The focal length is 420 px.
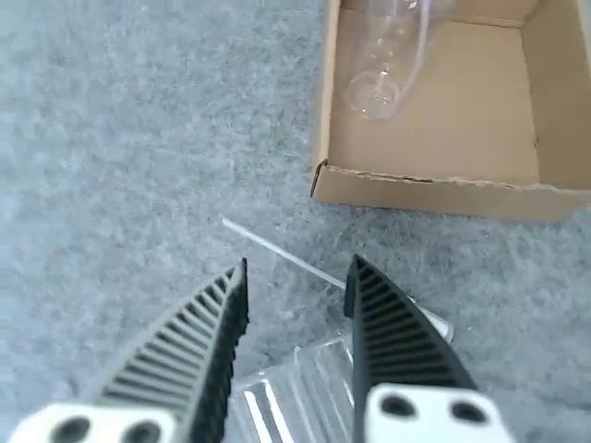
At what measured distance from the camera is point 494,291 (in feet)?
0.822

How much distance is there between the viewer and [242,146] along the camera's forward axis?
288 mm

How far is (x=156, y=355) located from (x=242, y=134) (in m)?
0.220

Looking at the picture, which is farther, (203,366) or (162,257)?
(162,257)

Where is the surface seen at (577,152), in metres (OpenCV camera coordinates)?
(0.170, -0.042, 0.250)

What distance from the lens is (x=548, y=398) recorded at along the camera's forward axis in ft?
0.744

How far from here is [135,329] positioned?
23.8 cm

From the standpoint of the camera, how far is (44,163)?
0.918 feet

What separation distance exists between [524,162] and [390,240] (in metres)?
0.114

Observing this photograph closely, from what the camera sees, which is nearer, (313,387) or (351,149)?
(313,387)

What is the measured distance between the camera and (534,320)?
0.244 metres

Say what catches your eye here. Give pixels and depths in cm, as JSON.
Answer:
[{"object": "box wall", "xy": [442, 195], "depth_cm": 23.2}]

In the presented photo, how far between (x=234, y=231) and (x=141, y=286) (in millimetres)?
63

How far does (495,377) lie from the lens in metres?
0.231

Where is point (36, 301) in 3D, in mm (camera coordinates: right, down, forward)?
(-149, 45, 243)

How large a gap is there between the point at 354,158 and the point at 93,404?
0.771 feet

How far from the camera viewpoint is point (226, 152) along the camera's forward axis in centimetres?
28.6

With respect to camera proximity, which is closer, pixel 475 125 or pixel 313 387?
pixel 313 387
